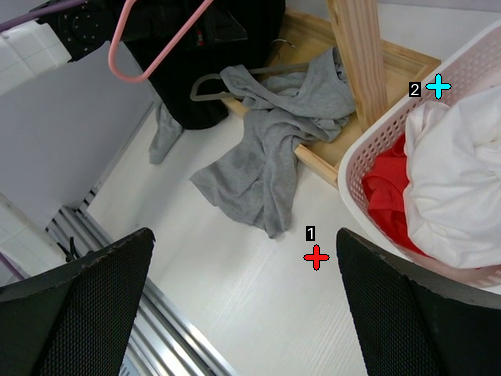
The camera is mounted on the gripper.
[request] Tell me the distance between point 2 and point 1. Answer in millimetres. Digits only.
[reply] 300
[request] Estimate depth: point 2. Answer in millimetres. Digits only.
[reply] 420
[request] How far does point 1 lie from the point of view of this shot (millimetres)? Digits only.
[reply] 479
